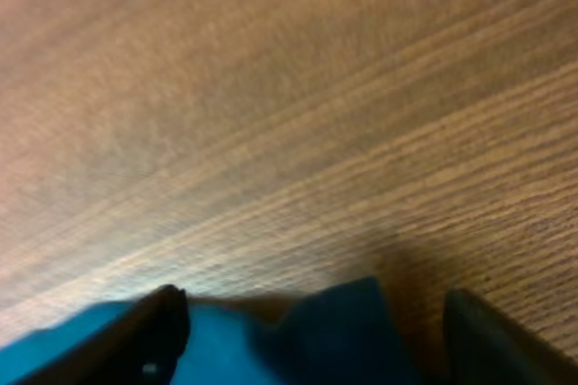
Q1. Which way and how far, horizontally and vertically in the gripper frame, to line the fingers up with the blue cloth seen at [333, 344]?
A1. You'd move 0.5 cm to the right and 2.6 cm down.

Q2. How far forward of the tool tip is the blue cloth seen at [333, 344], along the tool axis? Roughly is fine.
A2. 1 centimetre.

